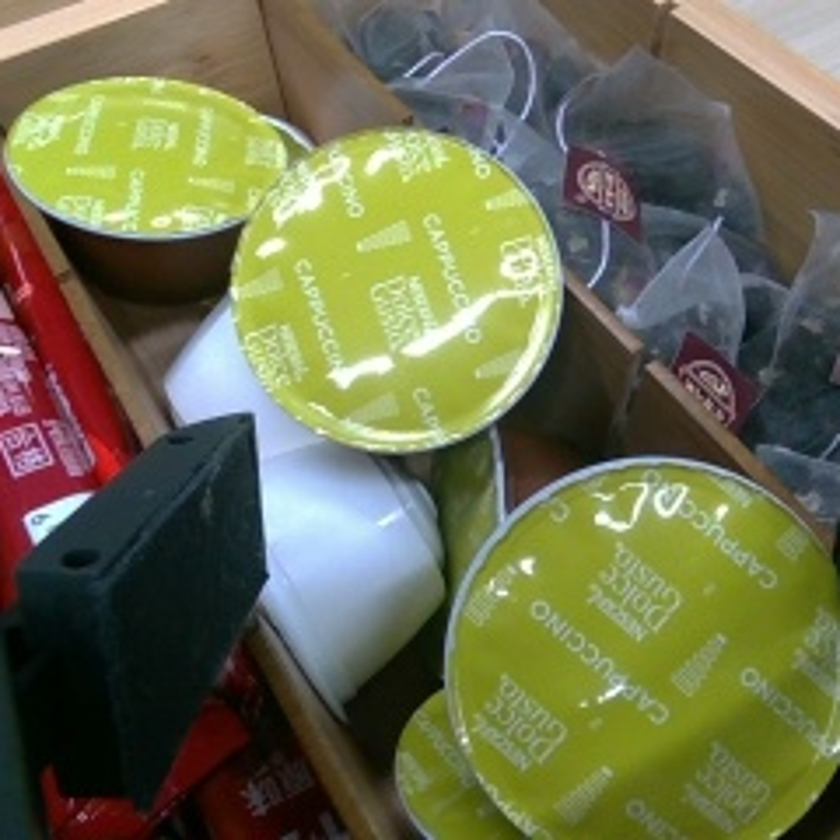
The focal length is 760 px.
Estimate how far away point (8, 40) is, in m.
0.167
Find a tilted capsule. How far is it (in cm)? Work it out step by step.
Location: (393, 288)
Edge pixels: (295, 419), (499, 165)
Apparent span = sqrt((499 - 295)^2 + (419 - 165)^2) = 326 px
Physical span ≈ 5.3 cm
Distance from the camera = focal length * physical span / apparent span = 760 * 5.3 / 326 = 12.4 cm
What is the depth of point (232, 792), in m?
0.113
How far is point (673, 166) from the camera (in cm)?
16.4
